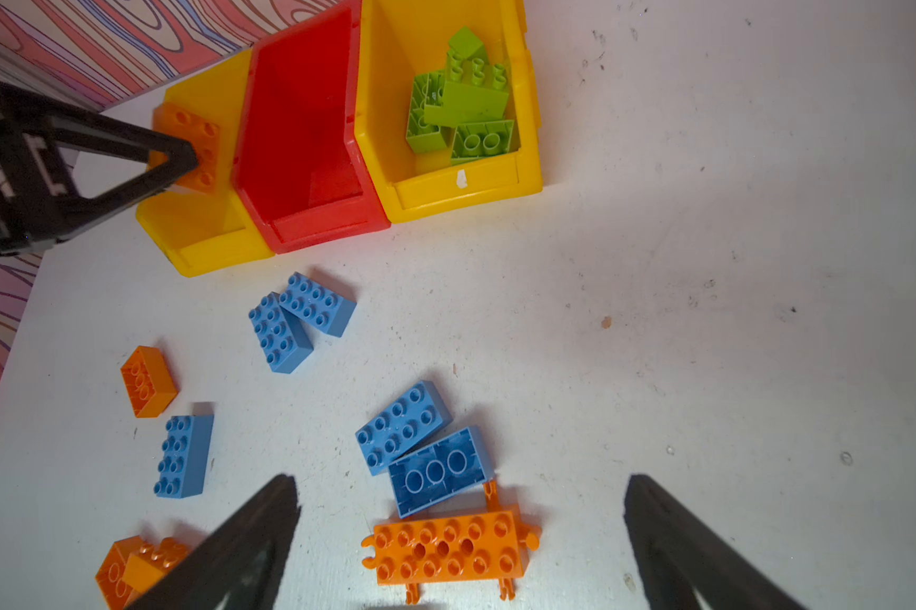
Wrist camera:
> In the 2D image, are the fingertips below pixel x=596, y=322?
yes
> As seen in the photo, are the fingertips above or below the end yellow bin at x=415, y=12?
below
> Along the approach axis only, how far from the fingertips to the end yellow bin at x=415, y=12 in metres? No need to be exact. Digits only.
0.31
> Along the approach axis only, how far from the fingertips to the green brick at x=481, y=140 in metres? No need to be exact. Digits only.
0.25
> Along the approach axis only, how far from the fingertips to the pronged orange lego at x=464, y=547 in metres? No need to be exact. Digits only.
0.07
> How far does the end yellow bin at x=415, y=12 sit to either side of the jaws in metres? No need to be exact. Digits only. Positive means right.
-0.04
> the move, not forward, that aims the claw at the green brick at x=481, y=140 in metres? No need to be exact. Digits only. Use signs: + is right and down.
(+0.01, -0.06)
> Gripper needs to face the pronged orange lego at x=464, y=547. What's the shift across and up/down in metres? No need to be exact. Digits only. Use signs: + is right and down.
(+0.00, +0.14)
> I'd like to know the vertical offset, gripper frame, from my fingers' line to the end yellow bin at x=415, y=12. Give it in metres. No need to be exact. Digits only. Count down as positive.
-0.15
